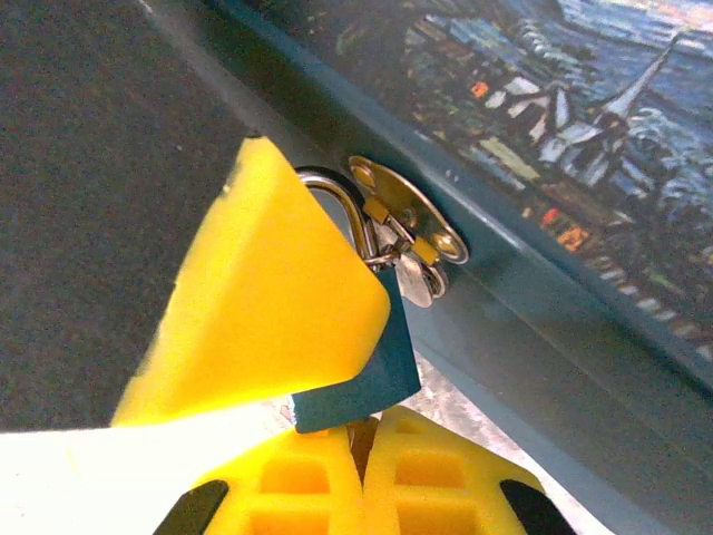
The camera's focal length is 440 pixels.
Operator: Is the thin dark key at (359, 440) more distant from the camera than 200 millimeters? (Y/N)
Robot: N.
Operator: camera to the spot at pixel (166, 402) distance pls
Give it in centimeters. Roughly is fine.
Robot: About 5 centimeters.
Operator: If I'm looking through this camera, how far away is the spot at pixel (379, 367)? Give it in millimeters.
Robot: About 75 millimeters.
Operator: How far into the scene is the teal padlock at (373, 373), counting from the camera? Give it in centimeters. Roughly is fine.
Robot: About 7 centimeters.
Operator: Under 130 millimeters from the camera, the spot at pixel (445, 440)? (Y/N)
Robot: Y.
